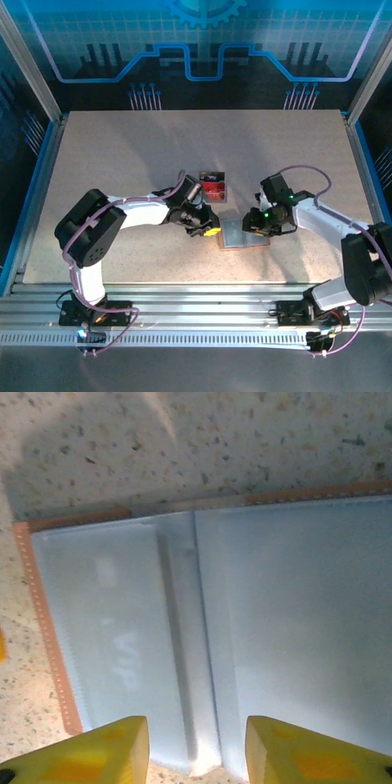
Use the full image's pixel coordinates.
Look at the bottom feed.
Input: Say how the jaws should travel, in their own frame, to arrive at the wallet seen at (323, 620). I need it in millimetres. Roughly is fine.
Output: Shift 39 mm to the right, 22 mm up and 24 mm forward.
